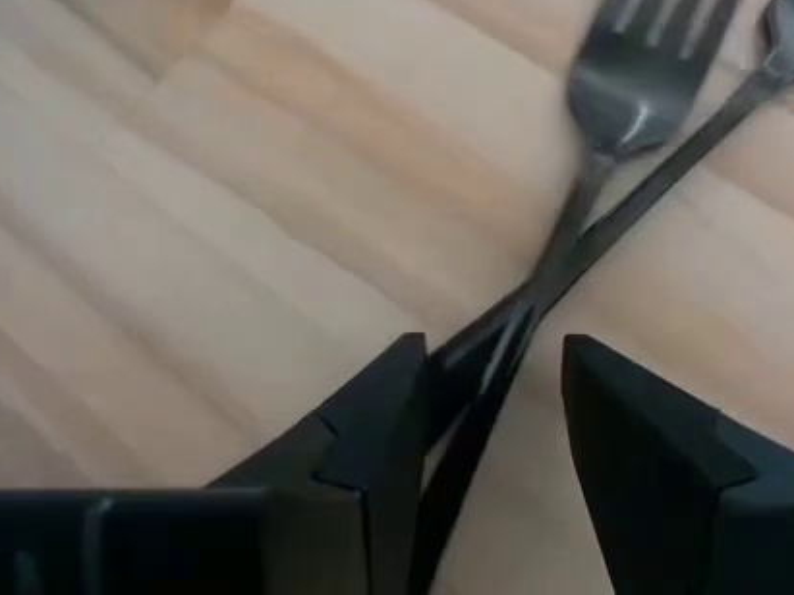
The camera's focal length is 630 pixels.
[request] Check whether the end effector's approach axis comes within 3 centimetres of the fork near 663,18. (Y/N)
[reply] N.
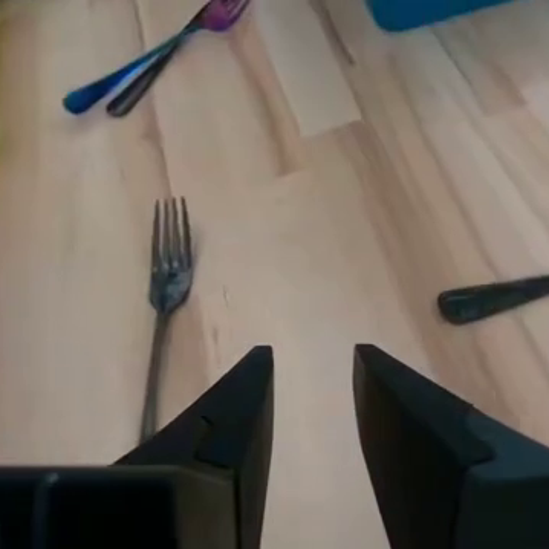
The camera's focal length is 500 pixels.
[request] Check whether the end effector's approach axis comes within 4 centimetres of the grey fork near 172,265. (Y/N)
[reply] N.
